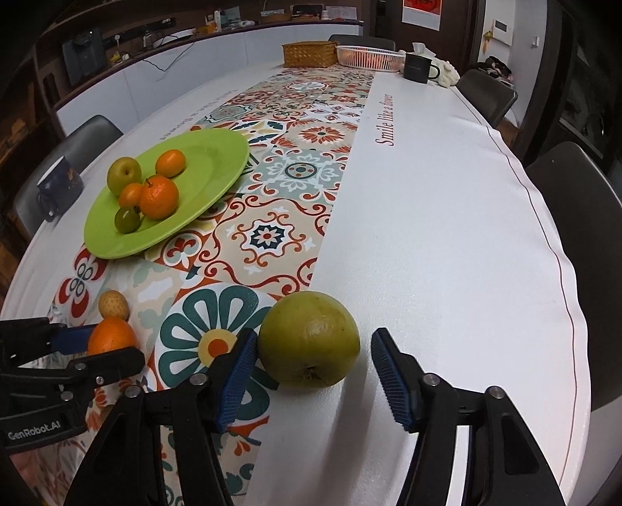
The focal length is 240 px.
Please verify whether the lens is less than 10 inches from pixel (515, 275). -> yes
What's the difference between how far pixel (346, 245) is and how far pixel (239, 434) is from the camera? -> ~2.7 inches
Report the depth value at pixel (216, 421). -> ~2.3 inches
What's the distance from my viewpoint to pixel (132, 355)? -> ~4.2 inches
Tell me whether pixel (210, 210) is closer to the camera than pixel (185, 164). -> yes
